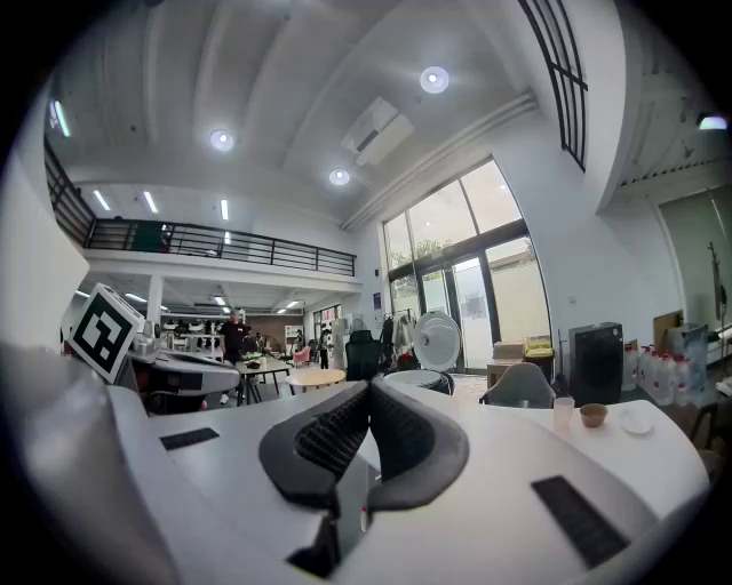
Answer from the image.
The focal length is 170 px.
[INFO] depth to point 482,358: 3.03 meters
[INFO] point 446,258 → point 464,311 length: 1.24 meters
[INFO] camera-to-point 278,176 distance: 4.59 meters
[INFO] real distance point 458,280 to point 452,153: 2.98 meters
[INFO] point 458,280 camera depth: 3.56 meters
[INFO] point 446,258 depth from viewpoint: 3.73 meters
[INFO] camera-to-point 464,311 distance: 3.40 meters
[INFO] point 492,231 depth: 2.95 meters
